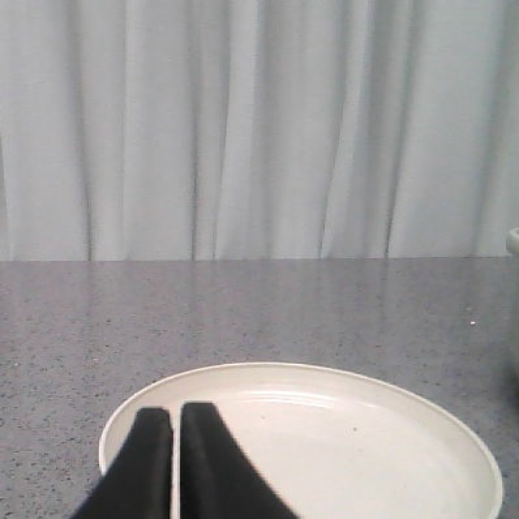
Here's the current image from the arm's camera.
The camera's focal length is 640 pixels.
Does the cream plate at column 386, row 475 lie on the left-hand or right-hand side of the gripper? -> Right.
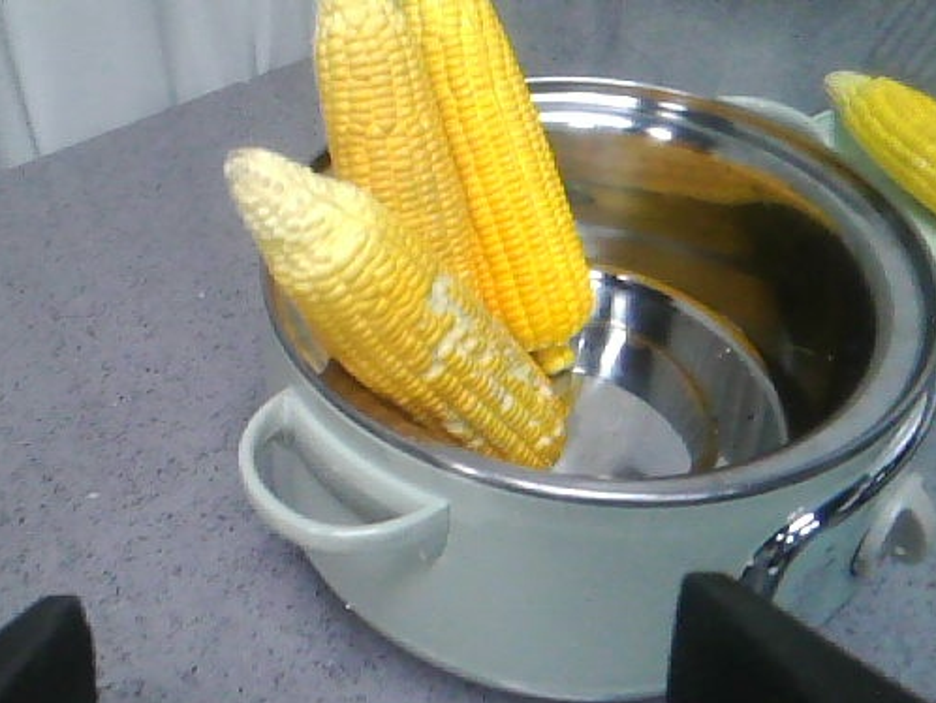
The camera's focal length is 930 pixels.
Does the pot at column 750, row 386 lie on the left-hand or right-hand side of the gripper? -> Right.
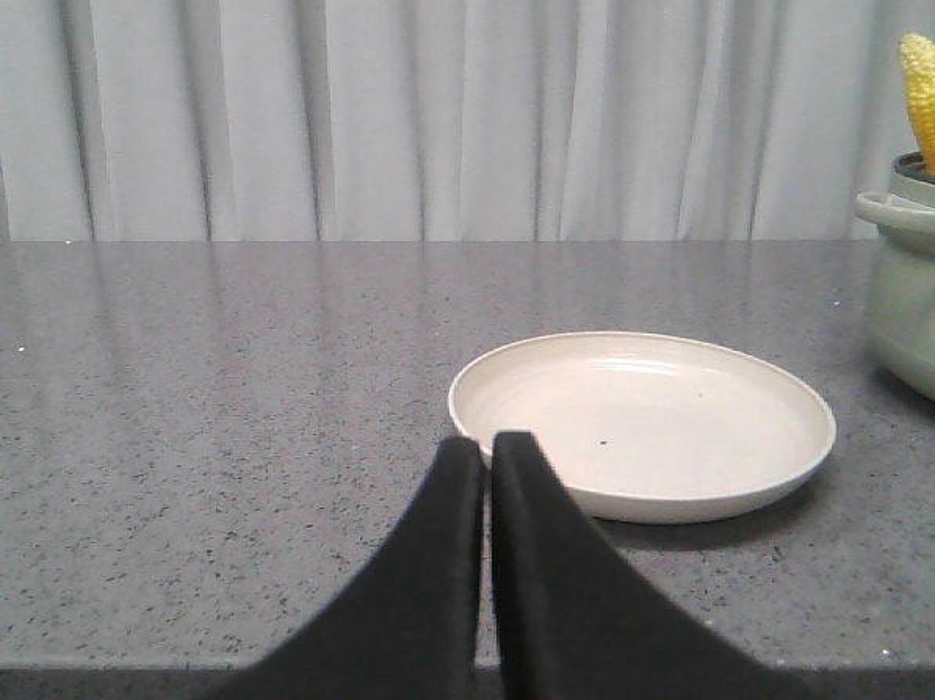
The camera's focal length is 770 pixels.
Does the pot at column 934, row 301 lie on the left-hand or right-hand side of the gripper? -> Right.
